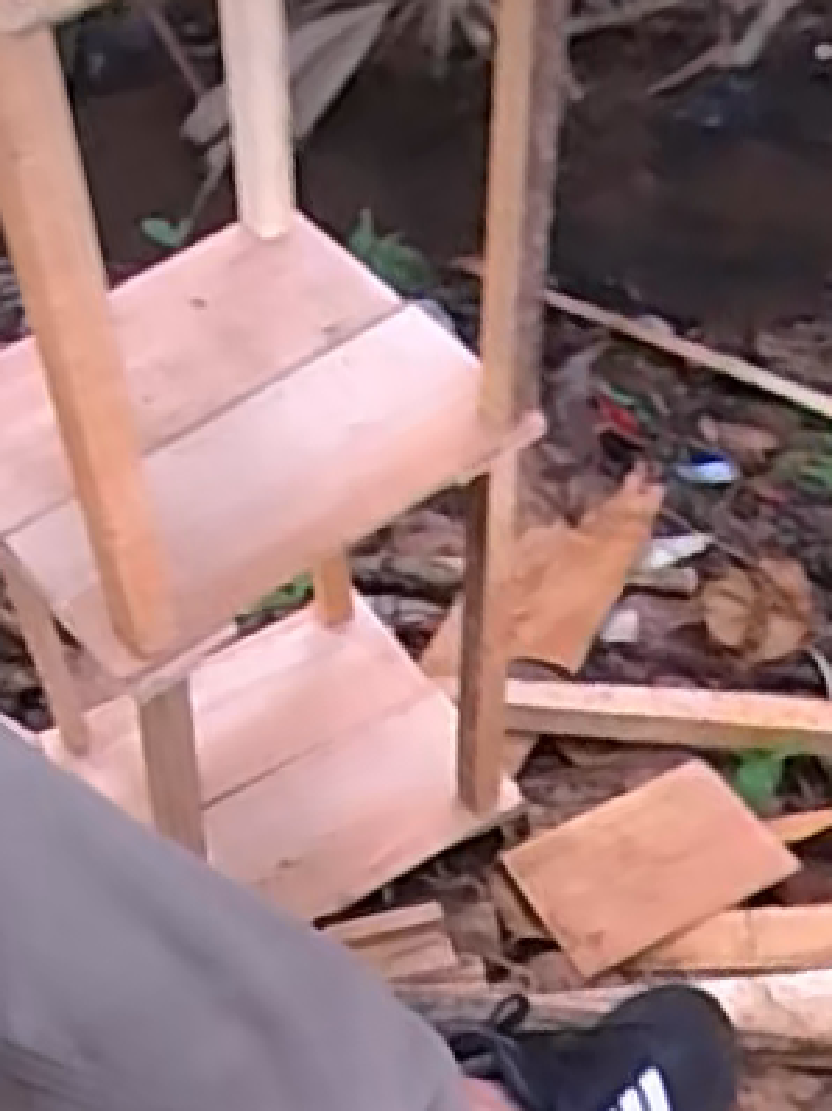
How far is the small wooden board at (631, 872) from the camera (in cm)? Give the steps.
Endpoints: (538, 922), (752, 810)
Actual size ≈ 15.1 cm
Size in pixels = √((752 - 538)² + (922 - 810)²) = 242 px
Focal length ≈ 1580 px
Distance from the camera = focal length · actual size / size in pixels = 1580 · 15.1 / 242 = 98.6 cm
